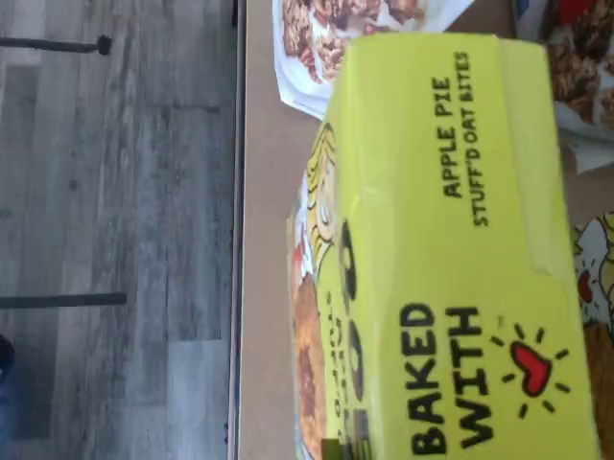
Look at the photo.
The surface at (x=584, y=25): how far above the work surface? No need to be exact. Measured up from the work surface, the surface at (x=584, y=25) is at 5 centimeters.
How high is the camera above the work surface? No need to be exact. The camera is 27 centimeters above the work surface.
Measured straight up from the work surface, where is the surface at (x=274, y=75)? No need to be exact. Measured up from the work surface, the surface at (x=274, y=75) is at 0 centimeters.
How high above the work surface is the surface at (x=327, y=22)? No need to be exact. The surface at (x=327, y=22) is 7 centimeters above the work surface.
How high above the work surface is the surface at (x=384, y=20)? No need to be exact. The surface at (x=384, y=20) is 9 centimeters above the work surface.
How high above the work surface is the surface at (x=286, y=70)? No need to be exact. Relative to the work surface, the height of the surface at (x=286, y=70) is 2 centimeters.
